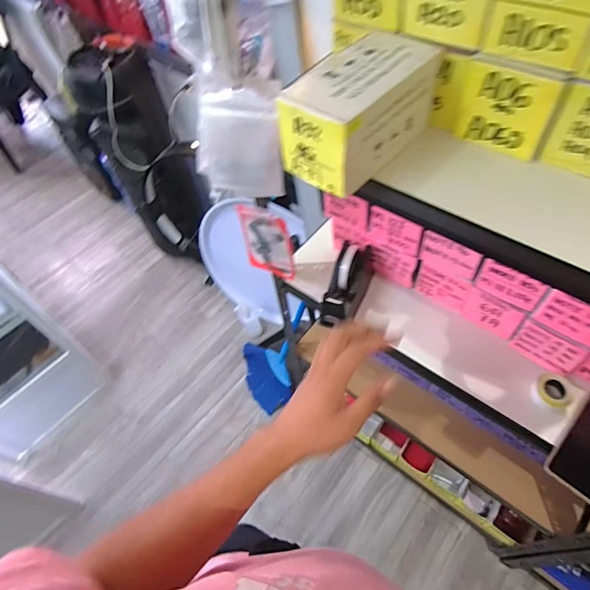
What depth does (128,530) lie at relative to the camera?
38.2 cm

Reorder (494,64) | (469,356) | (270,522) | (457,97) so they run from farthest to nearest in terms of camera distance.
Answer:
(270,522) → (469,356) → (457,97) → (494,64)

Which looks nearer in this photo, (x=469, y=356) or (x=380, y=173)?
(x=380, y=173)

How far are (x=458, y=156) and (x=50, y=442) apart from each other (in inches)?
65.27

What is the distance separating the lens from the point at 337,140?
404 millimetres

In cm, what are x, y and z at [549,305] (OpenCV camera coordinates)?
(37.5, 1.5, 59.8)

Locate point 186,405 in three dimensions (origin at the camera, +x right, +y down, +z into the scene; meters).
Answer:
(-0.421, 0.430, 1.596)

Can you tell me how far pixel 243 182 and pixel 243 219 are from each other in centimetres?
12.7

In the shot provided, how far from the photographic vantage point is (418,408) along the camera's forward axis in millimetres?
1023

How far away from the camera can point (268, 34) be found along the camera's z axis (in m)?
0.939

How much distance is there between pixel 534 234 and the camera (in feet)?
1.445

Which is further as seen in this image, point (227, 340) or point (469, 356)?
point (227, 340)

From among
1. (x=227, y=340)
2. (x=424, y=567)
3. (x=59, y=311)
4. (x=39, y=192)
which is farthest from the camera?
(x=39, y=192)

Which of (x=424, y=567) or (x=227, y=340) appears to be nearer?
(x=424, y=567)

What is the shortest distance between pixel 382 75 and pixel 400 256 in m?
0.381

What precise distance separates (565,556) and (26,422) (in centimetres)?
161.8

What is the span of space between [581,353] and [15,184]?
280.9cm

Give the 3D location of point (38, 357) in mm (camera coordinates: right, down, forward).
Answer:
(-830, 204, 1330)

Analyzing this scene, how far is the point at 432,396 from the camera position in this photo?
3.335ft

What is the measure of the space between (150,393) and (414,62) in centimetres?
153.5

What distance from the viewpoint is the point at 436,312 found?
2.572ft

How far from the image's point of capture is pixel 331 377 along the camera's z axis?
1.376 feet

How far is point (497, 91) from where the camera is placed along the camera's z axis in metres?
0.435
